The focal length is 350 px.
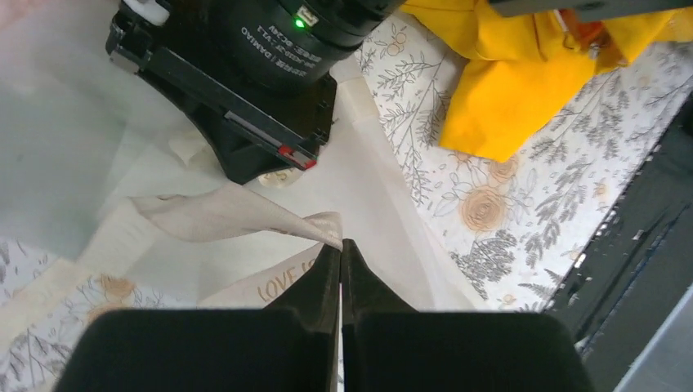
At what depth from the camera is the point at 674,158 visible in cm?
31.5

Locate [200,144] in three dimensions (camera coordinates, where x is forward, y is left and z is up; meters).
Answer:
(0.251, 0.106, 0.039)

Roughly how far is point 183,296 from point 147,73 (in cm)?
19.7

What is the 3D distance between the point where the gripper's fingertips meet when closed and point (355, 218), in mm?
139

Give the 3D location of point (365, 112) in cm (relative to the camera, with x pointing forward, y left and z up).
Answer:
(26.6, -1.3, 6.6)

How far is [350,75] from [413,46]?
0.185ft

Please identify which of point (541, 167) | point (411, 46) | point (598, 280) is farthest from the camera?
point (598, 280)

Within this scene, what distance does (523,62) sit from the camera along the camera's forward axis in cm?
25.8

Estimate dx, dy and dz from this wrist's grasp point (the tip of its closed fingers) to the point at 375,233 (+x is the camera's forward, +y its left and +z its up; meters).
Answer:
(0.146, -0.025, -0.009)

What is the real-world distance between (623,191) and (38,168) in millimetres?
472

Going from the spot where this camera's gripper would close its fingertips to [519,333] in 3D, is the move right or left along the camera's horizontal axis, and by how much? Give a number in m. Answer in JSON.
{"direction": "right", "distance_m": 0.018}

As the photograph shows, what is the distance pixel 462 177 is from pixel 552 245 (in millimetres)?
112

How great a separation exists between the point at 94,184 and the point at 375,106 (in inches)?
8.40

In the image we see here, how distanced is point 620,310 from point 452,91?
0.273m

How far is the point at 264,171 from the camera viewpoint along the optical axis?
224 millimetres

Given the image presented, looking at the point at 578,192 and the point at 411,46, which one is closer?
the point at 411,46

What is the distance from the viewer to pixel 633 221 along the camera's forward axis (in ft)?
1.060

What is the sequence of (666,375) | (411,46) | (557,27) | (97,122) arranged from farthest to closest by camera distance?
(666,375)
(411,46)
(97,122)
(557,27)

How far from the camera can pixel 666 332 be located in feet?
1.141

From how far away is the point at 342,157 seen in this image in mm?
272

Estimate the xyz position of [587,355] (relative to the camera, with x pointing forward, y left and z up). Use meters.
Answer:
(0.344, -0.237, -0.155)

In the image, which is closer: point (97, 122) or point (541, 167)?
point (97, 122)

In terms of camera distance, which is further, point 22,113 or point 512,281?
point 512,281

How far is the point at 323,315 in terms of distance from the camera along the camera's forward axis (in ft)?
0.238

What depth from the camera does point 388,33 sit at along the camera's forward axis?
10.59 inches

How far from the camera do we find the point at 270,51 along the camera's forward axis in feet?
0.441

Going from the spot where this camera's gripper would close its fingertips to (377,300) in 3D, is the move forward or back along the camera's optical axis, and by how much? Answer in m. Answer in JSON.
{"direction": "back", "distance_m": 0.067}
